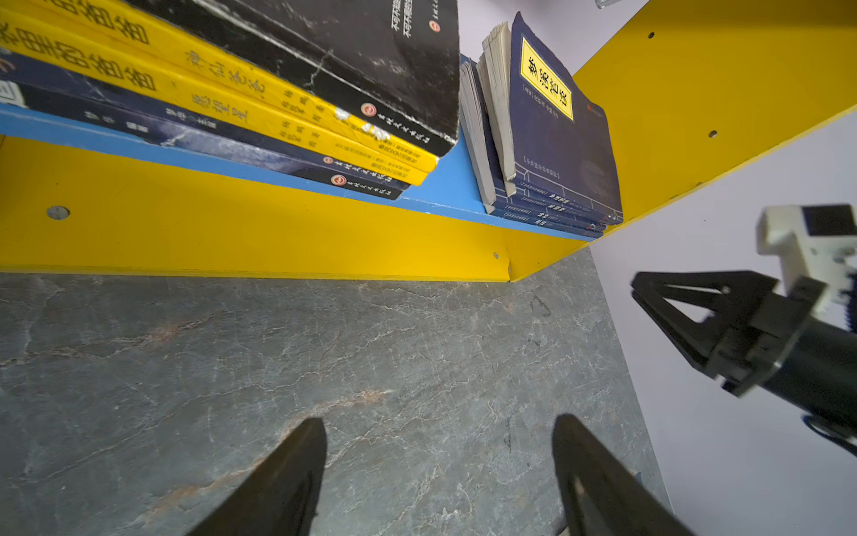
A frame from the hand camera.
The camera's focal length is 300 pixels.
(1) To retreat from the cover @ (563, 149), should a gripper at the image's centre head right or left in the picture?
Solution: left
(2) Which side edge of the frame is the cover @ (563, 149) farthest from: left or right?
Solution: left
